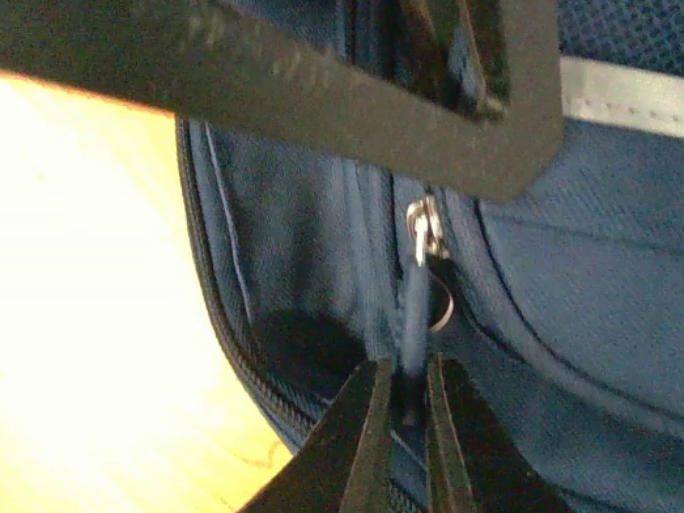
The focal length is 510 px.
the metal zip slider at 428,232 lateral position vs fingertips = Right 4 millimeters.
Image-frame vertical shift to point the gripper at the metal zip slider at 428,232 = Up.
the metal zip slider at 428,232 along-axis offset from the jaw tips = 19 millimeters.
